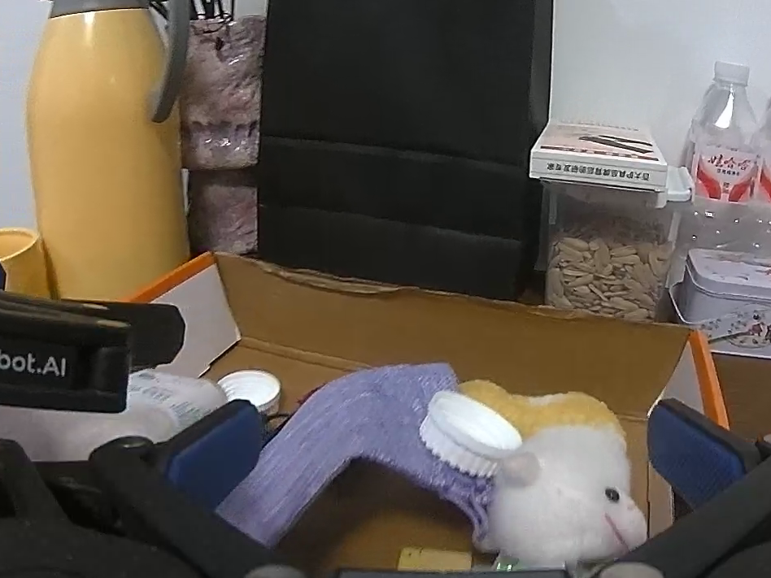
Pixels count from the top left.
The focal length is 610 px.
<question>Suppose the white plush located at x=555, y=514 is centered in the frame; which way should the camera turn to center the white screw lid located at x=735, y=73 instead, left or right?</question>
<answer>right</answer>
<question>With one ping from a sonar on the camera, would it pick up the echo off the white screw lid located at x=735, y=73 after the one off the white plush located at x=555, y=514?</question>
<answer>yes</answer>
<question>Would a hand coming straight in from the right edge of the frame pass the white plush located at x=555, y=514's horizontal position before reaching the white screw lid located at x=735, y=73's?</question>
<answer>no</answer>
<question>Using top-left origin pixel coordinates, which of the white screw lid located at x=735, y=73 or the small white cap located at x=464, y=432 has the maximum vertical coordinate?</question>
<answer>the small white cap</answer>
